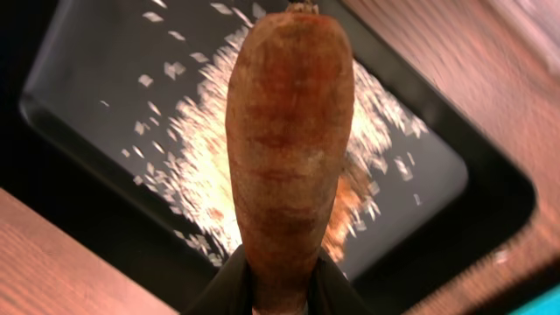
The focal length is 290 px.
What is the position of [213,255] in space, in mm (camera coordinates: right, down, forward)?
(-49, 70, 205)

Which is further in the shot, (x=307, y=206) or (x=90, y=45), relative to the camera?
(x=90, y=45)

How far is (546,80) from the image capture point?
0.488ft

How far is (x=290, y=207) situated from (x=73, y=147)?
190 mm

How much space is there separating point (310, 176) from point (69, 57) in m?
0.188

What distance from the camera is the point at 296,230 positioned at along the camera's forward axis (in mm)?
74

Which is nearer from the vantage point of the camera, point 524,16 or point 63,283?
point 524,16

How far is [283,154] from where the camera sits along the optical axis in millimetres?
66

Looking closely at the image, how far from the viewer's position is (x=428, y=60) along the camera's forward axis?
0.153 m

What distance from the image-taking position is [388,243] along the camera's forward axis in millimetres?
186

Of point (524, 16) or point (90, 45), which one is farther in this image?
point (90, 45)

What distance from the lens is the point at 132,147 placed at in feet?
0.614

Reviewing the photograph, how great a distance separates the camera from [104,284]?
0.764 ft

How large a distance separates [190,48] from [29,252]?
222 mm

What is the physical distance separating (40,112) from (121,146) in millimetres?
59

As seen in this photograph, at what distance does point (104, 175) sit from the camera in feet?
0.642

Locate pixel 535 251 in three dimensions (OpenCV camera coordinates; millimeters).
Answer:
(160, 59, 178)

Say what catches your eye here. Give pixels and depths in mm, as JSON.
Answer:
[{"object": "black rectangular plastic tray", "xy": [79, 79], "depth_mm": 178}, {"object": "orange-brown tapered vegetable", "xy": [289, 139], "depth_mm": 65}]
